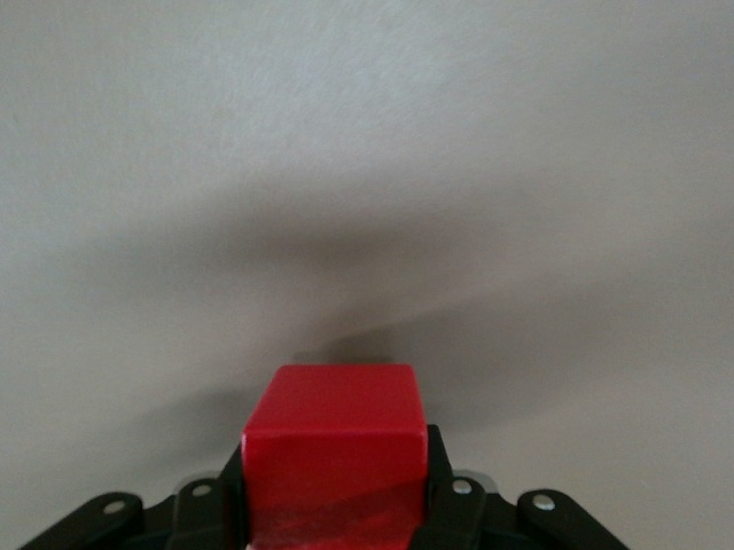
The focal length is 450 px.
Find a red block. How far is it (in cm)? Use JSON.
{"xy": [335, 438], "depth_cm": 11.3}
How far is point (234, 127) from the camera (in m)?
0.15
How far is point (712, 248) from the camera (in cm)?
17.6
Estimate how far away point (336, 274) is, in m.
0.17
